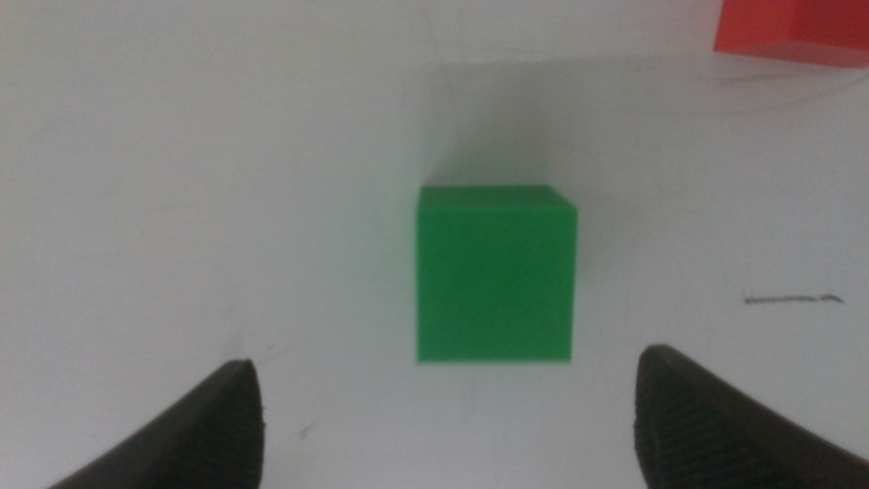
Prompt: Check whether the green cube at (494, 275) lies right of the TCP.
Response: yep

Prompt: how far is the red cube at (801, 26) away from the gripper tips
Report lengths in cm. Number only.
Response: 15.0

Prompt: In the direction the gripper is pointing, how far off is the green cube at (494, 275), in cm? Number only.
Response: 6.9

